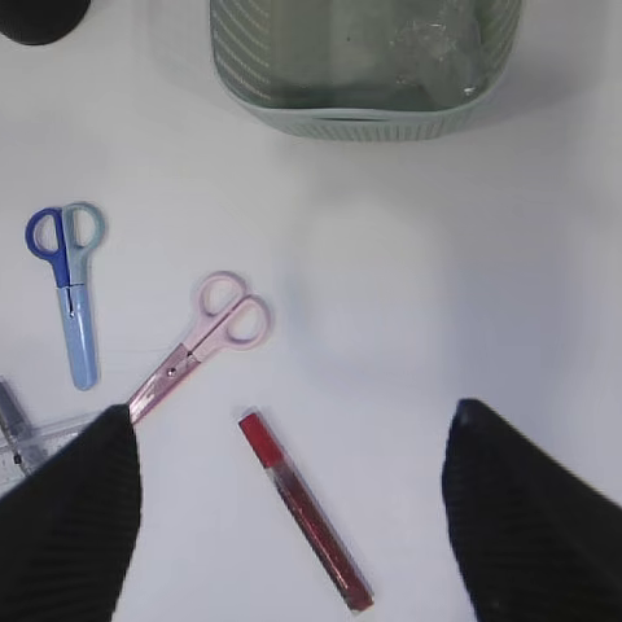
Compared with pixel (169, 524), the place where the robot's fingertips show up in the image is higher.
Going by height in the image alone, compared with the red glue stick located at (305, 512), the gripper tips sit higher.
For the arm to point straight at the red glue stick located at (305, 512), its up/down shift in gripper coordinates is 0.207 metres down.
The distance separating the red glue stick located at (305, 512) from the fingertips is 0.281 metres.
